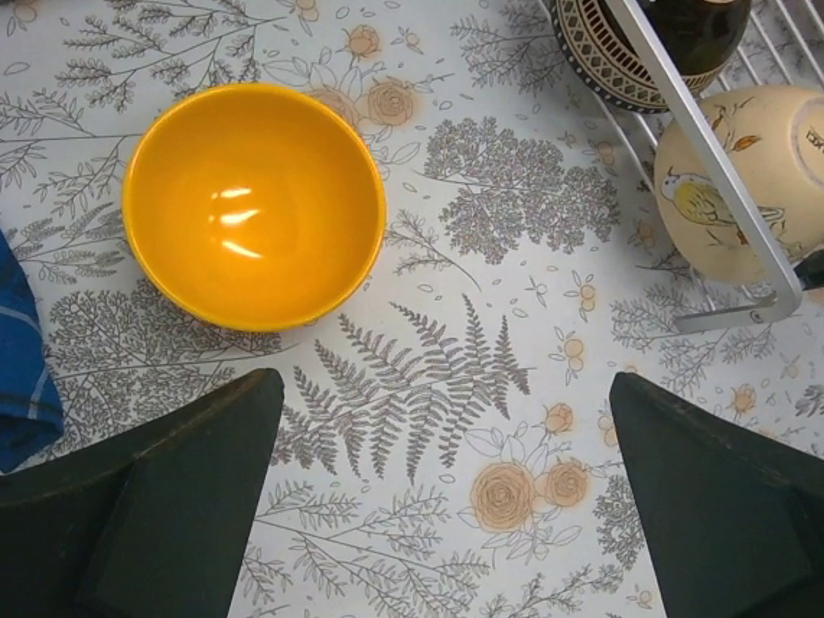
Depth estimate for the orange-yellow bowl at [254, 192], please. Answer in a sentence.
The orange-yellow bowl at [254, 192] is at a depth of 28.3 centimeters.
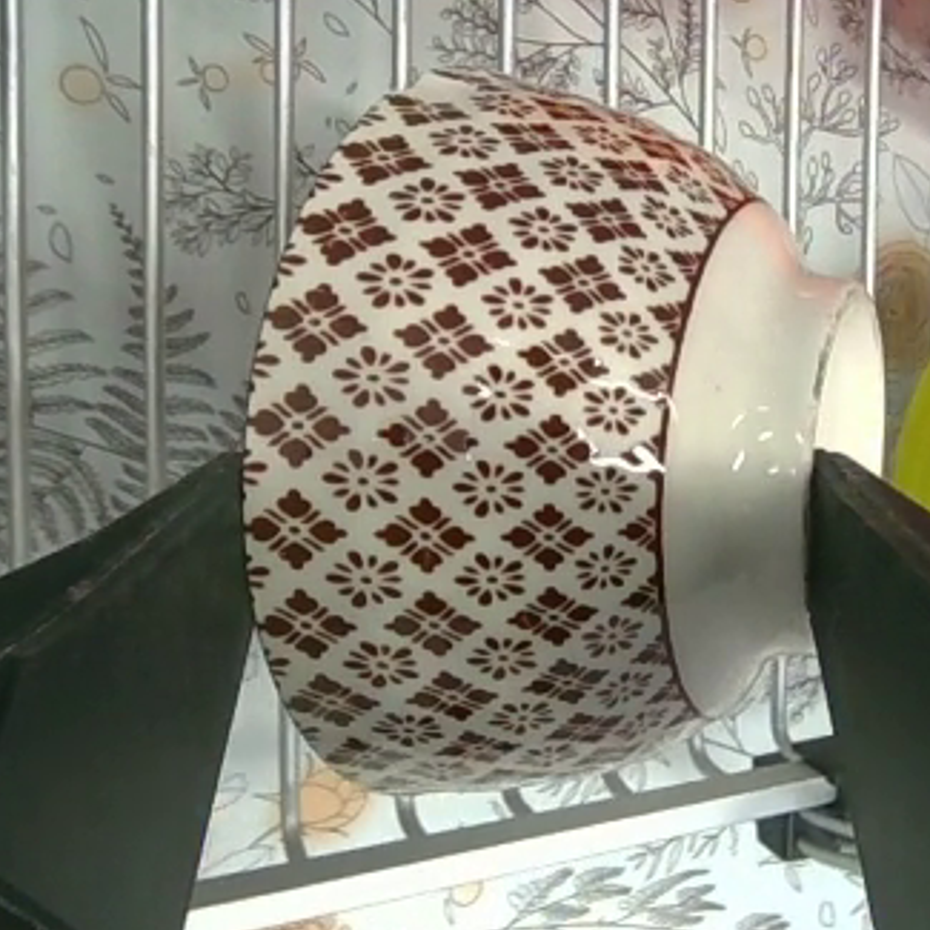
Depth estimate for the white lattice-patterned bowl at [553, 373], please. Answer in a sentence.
The white lattice-patterned bowl at [553, 373] is at a depth of 13.3 centimeters.
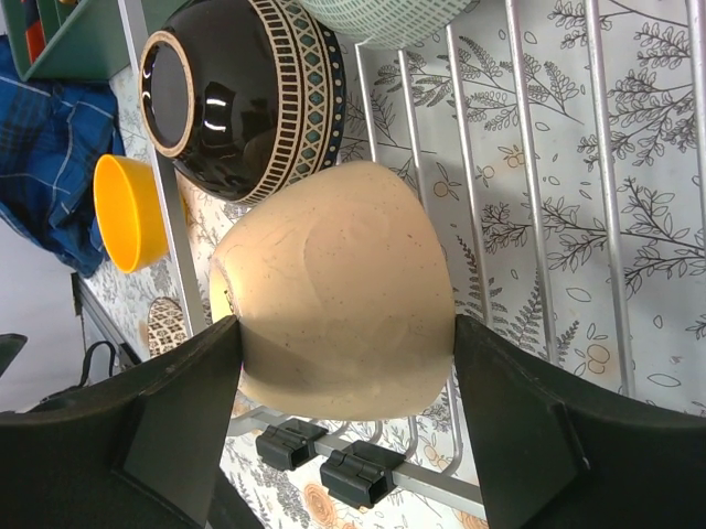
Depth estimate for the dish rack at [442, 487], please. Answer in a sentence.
The dish rack at [442, 487] is at a depth of 17.3 centimeters.
